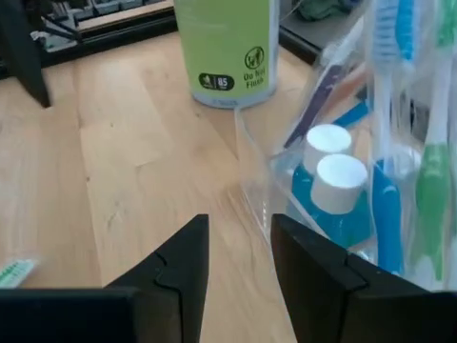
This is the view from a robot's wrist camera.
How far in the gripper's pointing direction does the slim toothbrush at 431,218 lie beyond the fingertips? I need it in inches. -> 0.7 inches
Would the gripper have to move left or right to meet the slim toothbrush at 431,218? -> Right
